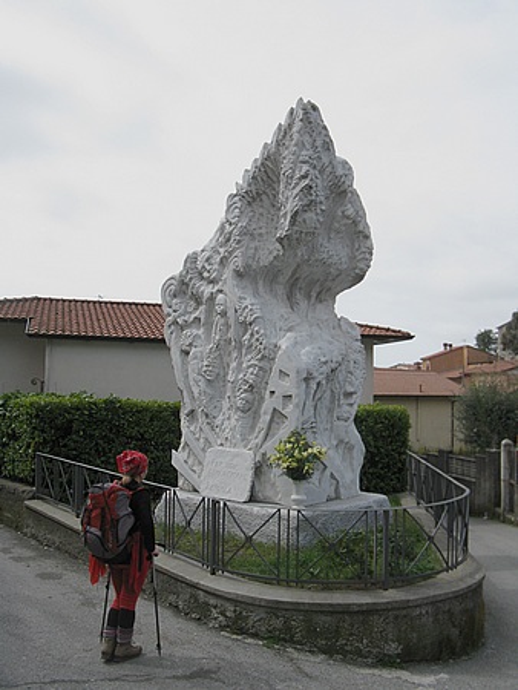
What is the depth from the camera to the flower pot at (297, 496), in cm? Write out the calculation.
Edges: (298, 480), (298, 508)
True span parallel to the image plane ≈ 29.7 cm
Span in the image = 508 - 480 = 28 px
Focal length ≈ 710 px
Distance = focal length * true span / span in the image = 710 * 29.7 / 28 = 753.1 cm
